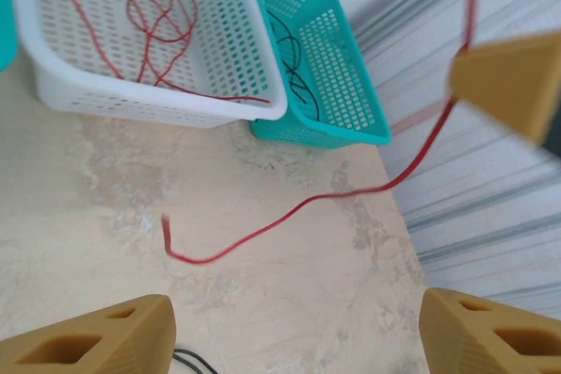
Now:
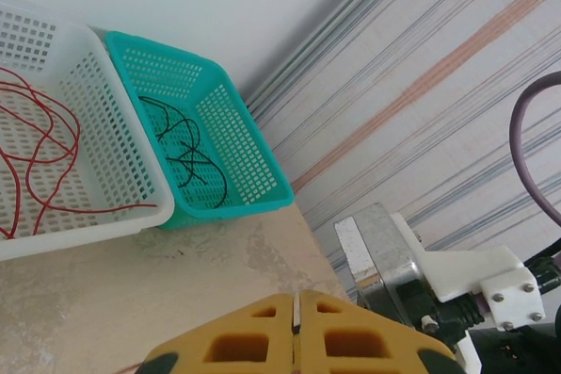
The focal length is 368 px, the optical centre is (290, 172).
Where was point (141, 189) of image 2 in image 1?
[253, 85]
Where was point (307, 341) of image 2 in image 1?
on the gripper
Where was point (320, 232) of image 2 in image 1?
[399, 188]
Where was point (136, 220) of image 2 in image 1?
[252, 107]
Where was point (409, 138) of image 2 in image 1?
hidden
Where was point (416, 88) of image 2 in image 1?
hidden
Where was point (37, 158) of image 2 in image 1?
[154, 34]
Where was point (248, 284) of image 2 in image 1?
[329, 216]
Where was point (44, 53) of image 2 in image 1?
out of view
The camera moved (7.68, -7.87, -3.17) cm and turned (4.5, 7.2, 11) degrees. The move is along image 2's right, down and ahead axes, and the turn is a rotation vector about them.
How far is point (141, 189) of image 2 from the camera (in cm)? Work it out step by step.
Match in image 1: (253, 85)
Lens distortion: small
With the camera's turn undone = (253, 85) rotated by (-4.5, -7.2, -11) degrees = (193, 126)
Disparity in y = 126 − 189 = -63 px
Pixels from centre = 126 − 172 = -46 px
Depth = (focal length × move down − pixels from centre × move ahead) ÷ disparity = (368 × (-7.87) − (-46) × (-3.17)) ÷ (-63) = (-2896.16 − 145.82) ÷ (-63) = -3041.98 ÷ (-63) = 48.3 cm
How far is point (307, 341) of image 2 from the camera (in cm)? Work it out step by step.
Match in image 1: it moves with the camera, so can't triangulate
Depth by eye ≈ 6.7 cm
